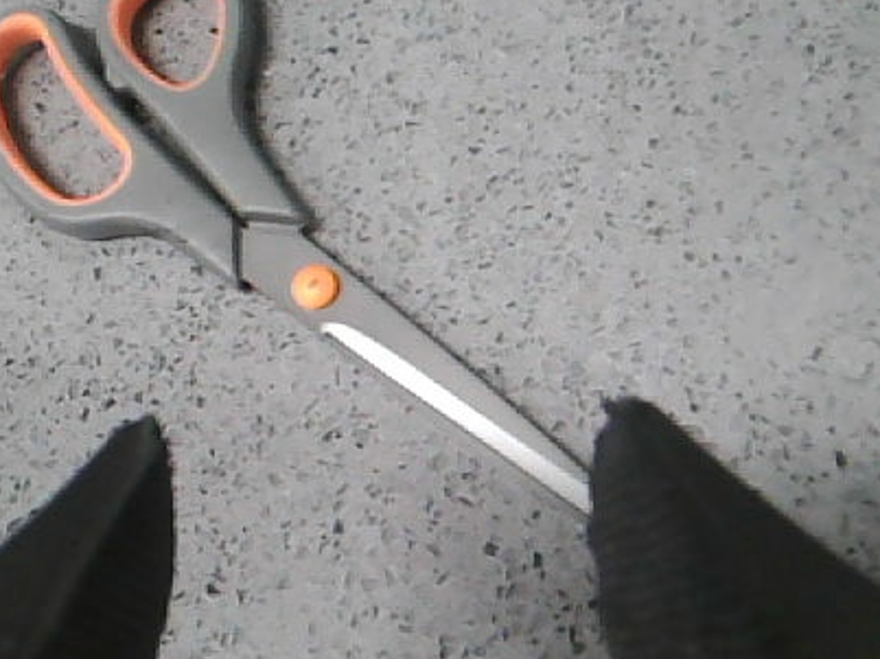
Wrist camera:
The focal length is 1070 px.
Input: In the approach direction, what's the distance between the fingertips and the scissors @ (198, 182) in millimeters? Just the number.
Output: 140
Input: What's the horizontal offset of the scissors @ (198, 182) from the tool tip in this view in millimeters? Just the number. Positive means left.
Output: 44
